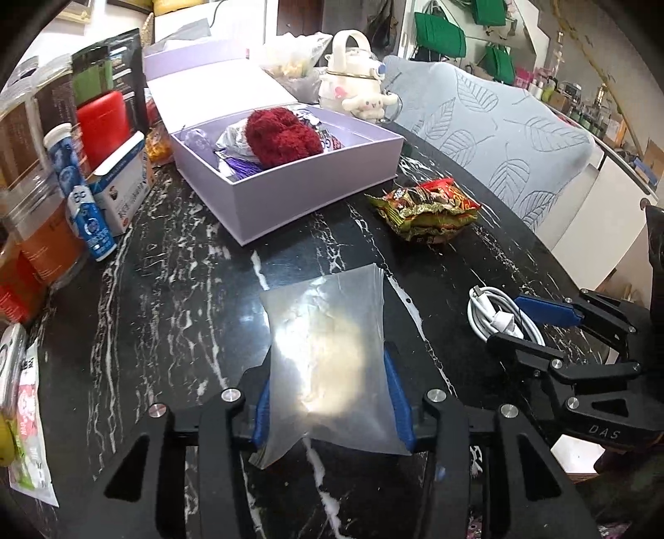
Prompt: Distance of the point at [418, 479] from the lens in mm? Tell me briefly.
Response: 105mm.

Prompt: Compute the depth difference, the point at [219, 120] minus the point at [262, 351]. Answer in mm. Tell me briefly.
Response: My estimate is 142mm.

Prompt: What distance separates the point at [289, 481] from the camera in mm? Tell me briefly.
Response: Its depth is about 103mm.

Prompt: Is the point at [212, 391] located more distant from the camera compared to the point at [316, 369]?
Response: yes

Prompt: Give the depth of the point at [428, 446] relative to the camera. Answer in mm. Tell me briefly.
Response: The point at [428, 446] sits about 63mm away.

